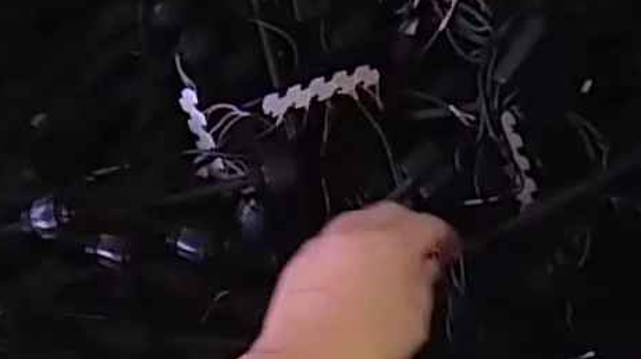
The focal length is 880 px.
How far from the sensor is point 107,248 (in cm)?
55.8

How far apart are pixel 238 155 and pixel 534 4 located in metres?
0.209

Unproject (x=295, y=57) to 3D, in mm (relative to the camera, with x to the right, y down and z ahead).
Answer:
(-16, -79, 569)

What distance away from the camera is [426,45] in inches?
22.13

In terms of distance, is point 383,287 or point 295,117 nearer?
point 383,287

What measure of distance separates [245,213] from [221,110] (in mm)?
72

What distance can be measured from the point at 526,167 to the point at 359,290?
7.50 inches

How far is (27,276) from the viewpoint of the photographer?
569 mm

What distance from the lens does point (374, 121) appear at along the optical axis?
1.814 feet

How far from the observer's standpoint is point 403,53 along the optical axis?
0.568 meters

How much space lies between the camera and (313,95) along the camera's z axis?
55.1 cm

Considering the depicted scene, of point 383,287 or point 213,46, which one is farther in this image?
point 213,46

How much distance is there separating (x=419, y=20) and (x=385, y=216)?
17.3 cm

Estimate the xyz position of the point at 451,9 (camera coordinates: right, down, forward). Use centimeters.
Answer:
(8.1, -10.5, 54.5)

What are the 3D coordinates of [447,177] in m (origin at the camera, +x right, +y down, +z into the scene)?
(0.078, -0.001, 0.544)

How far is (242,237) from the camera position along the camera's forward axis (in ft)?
1.843

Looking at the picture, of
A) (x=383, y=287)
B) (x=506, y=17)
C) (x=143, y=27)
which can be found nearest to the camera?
(x=383, y=287)

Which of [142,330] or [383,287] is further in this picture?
[142,330]

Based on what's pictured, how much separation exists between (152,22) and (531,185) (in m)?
0.271

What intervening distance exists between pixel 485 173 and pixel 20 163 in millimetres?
320

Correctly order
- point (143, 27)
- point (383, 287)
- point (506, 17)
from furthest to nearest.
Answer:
point (143, 27), point (506, 17), point (383, 287)

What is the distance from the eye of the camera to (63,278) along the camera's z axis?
56.7 centimetres

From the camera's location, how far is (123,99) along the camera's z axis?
605mm
